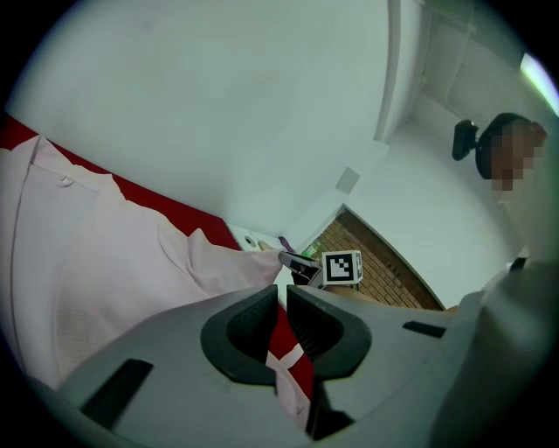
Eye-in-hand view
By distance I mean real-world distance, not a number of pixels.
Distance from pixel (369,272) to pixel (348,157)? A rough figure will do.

~42 inches.

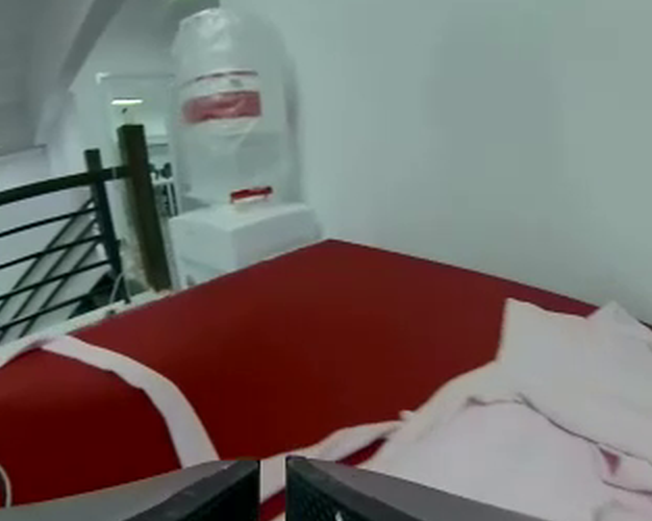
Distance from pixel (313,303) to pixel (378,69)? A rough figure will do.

~20 inches.

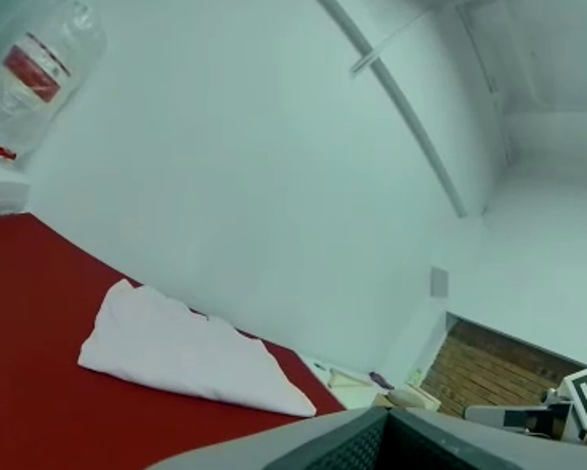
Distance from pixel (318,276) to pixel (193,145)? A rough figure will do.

~29 inches.

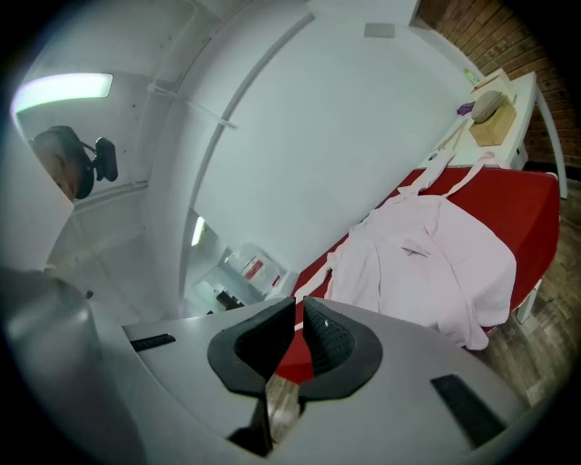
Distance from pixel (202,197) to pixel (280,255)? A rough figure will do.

~41 inches.

